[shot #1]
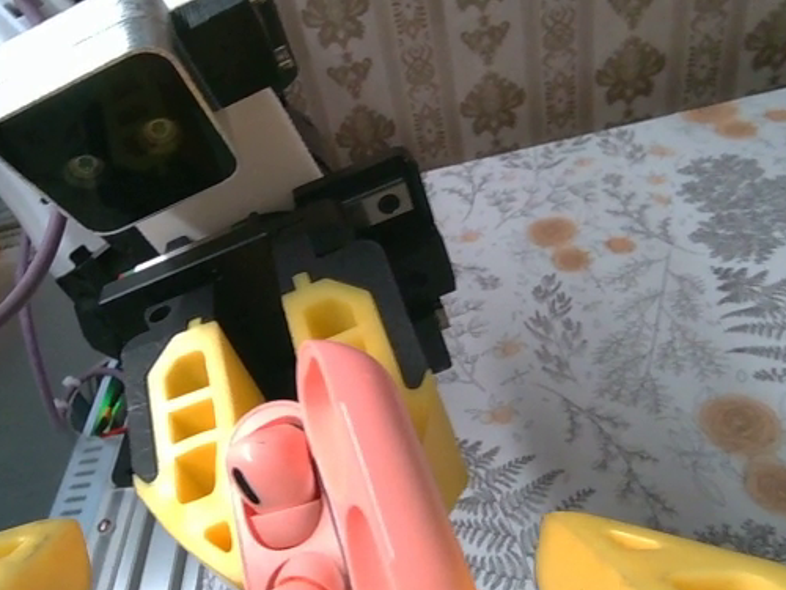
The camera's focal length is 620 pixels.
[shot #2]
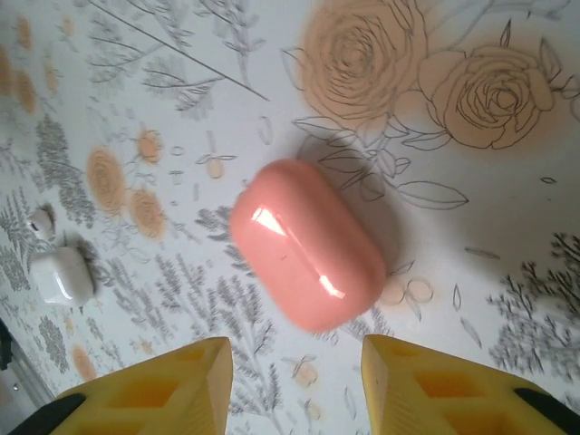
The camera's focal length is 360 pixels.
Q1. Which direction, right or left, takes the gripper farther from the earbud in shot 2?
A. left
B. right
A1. B

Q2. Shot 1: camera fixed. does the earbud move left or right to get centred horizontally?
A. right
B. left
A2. A

